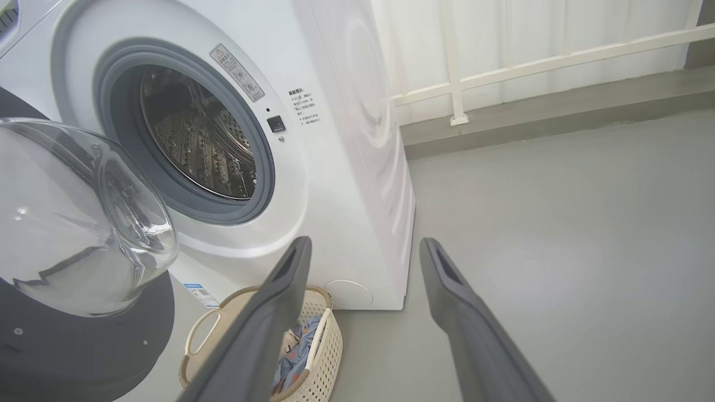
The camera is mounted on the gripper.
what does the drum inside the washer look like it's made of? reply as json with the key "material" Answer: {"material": "metal"}
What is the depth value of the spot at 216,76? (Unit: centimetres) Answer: 38.4 centimeters.
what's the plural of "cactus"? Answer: cacti or cactuses
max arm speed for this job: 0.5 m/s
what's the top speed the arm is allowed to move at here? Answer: 0.5 m/s
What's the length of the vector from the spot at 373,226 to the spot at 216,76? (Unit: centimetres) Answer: 32.5 centimeters.
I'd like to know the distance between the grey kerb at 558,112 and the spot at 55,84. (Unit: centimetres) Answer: 139.9 centimeters.
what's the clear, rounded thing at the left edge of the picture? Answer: the washer's open door
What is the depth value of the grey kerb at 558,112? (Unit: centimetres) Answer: 100.3 centimeters.
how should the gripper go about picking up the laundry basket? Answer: grip it by a handle or the rim and keep it upright so the clothes don't spill out.
